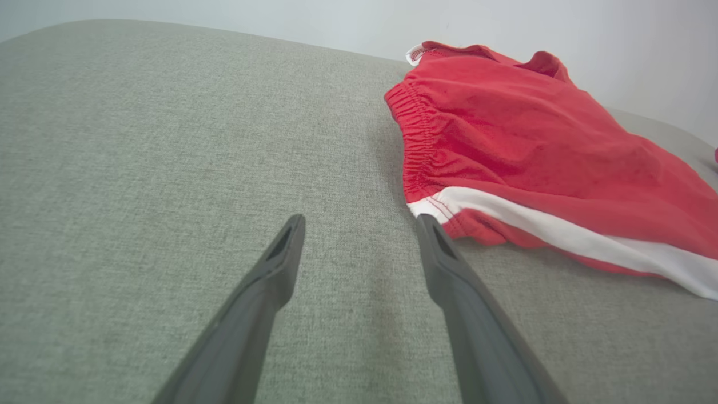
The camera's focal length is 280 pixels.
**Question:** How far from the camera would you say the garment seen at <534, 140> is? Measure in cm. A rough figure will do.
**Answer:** 16 centimeters

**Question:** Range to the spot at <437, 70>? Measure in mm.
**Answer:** 181 millimeters

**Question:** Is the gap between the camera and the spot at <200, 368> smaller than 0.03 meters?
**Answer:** no

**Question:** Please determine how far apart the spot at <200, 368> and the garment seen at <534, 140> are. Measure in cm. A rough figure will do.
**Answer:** 19 centimeters

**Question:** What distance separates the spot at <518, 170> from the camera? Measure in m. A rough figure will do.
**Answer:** 0.16 meters

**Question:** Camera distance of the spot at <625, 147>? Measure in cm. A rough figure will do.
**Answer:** 17 centimeters

